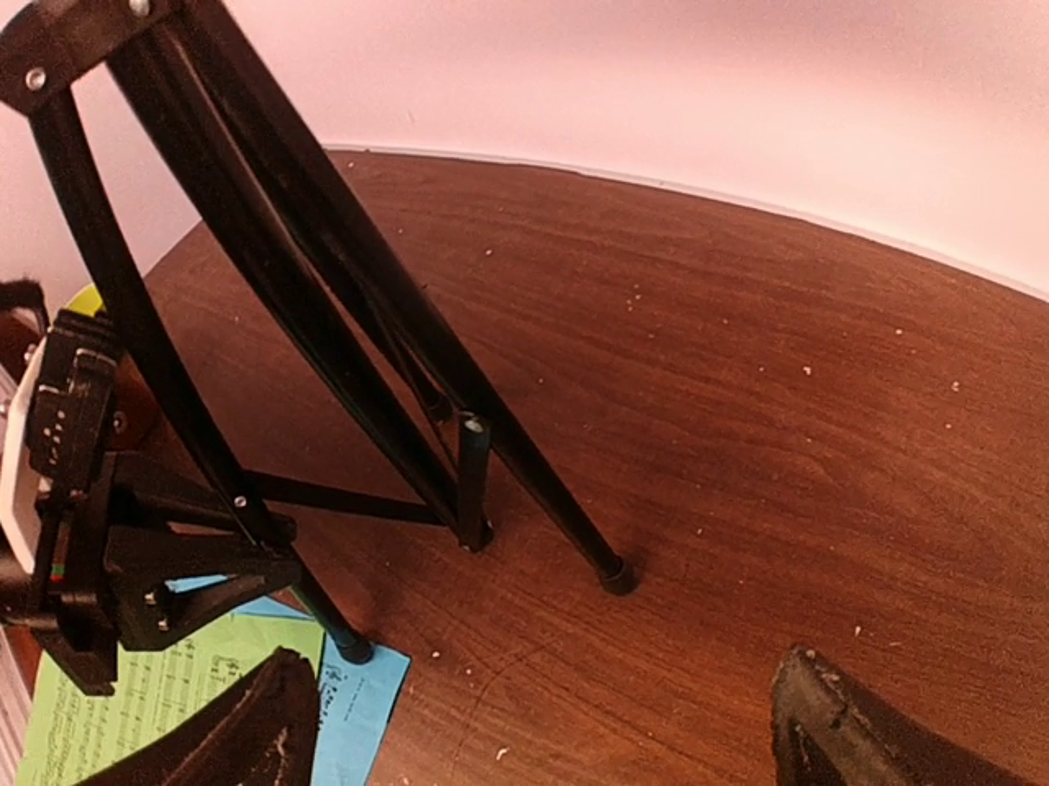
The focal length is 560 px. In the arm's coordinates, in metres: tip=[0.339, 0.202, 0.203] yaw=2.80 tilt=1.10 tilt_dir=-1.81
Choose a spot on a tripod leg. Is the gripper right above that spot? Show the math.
Tripod leg: at (256, 107)
Spot straight below the gripper: (614, 736)
Gap right in the picture ≈ -0.051 m
Gap up in the picture ≈ 0.102 m
Picture right, in the arm's axes = (cos(yaw), sin(yaw)) = (cos(2.80), sin(2.80)) = (-0.942, 0.335)
Picture up, in the arm's axes = (-sin(yaw), cos(yaw)) = (-0.335, -0.942)
Move = gap right · picture right + gap up · picture up = -0.051 · (-0.942, 0.335) + 0.102 · (-0.335, -0.942) = (0.014, -0.113) m
New position = tip + move = (0.339, 0.202) + (0.014, -0.113) = (0.353, 0.089) m
Length of the move = √(0.014² + (-0.113)²) = 0.114 m
Lined up (within 0.02 m)? 0.114 ≥ 0.02, so no
